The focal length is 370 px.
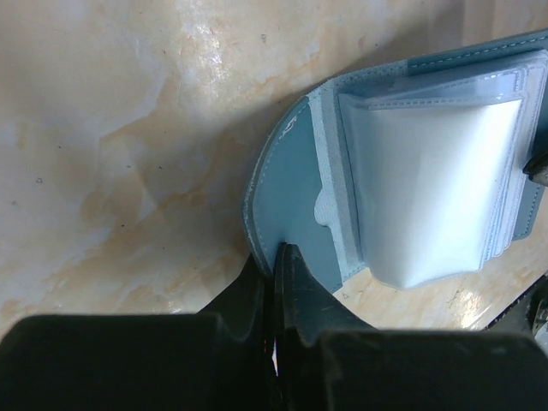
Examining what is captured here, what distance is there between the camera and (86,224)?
11.1 cm

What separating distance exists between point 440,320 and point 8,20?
0.311 metres

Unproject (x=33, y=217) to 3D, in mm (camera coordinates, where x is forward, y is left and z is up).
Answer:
(102, 67, -3)

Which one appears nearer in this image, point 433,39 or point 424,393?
point 424,393

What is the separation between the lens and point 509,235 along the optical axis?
0.170 metres

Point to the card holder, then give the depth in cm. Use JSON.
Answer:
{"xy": [294, 183], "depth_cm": 14.0}

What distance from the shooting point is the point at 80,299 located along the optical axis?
12.0 centimetres

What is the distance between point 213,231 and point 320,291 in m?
0.055

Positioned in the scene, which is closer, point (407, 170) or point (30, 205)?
point (30, 205)

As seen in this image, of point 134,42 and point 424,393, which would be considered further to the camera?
point 134,42

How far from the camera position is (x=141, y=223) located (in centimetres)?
12.0

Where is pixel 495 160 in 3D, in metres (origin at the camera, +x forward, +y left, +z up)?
(0.137, -0.083, 0.017)

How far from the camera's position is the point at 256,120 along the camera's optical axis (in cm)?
12.7

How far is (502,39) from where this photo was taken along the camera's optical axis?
130mm

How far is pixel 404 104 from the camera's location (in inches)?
4.99

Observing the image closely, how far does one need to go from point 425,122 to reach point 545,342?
0.534 m

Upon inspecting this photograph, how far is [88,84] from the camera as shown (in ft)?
0.315

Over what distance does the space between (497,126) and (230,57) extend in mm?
95
